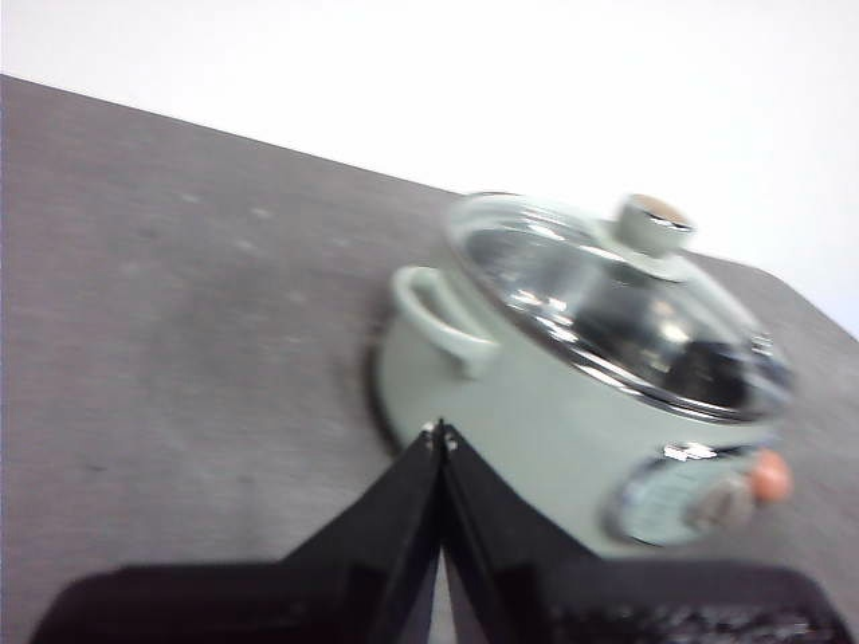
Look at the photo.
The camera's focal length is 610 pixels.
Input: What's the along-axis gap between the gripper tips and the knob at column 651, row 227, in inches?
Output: Approximately 9.1 inches.
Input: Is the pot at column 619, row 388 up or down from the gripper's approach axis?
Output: It's down in the gripper's frame.
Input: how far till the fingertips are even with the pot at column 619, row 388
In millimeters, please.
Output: 141 millimeters forward.
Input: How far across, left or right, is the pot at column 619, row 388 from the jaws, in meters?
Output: 0.084 meters to the right, roughly.
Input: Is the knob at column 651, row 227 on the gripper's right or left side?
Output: Confirmed: right.
